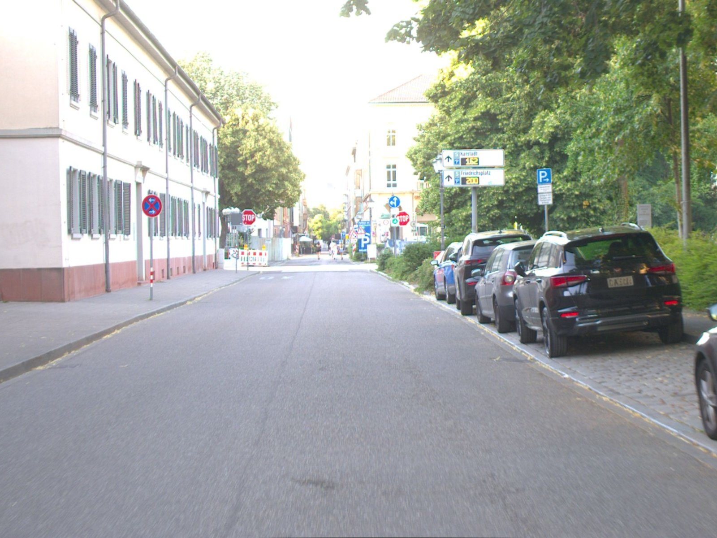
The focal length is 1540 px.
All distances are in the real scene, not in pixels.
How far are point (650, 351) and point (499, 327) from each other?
7266mm

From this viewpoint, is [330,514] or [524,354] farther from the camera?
[524,354]

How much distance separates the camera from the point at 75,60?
3702 centimetres

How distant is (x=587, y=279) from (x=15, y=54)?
21.0m

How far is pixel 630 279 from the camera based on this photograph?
1930cm

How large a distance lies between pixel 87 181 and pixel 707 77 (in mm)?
15729

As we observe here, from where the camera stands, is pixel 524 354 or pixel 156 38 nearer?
pixel 524 354

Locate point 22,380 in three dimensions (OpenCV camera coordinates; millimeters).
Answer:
(-3941, 1296, 18082)

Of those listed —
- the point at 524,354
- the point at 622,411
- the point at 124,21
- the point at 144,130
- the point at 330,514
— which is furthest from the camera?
the point at 144,130

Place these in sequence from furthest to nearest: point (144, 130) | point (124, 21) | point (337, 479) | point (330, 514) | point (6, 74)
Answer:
point (144, 130)
point (124, 21)
point (6, 74)
point (337, 479)
point (330, 514)

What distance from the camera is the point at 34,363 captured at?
1898 cm

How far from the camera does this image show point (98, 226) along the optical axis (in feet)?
130

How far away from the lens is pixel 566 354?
2013 cm

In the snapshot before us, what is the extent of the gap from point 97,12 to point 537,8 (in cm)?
2305

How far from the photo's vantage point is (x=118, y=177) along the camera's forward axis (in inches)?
1709

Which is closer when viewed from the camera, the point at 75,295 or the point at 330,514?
the point at 330,514

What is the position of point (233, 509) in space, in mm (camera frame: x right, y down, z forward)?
(-720, 1374, 8840)

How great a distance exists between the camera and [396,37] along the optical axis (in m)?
17.7

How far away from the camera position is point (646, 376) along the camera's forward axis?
55.1 ft

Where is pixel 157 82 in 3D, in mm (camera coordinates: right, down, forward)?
(-6959, -6415, 53258)

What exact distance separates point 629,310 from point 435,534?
38.6ft

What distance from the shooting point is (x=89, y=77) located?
3906 cm

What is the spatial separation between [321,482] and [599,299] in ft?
33.8
